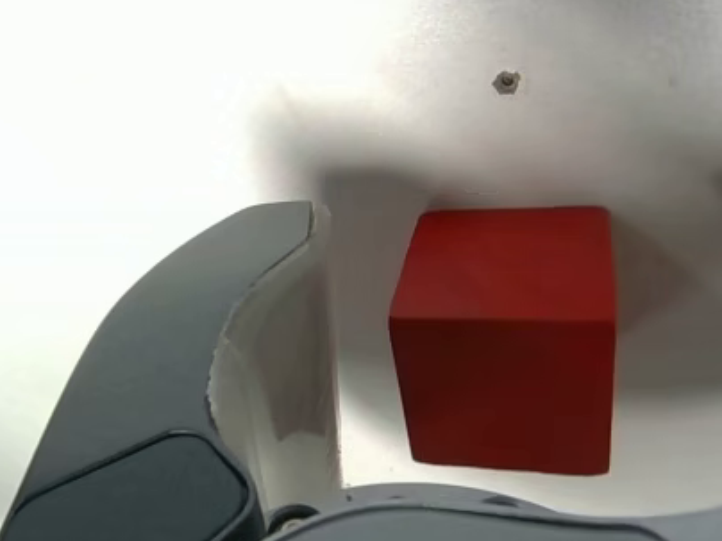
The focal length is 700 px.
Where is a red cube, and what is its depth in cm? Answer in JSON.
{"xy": [504, 336], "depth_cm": 11.9}
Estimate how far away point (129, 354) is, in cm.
8.6
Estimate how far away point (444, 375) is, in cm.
12.6
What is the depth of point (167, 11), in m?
0.15
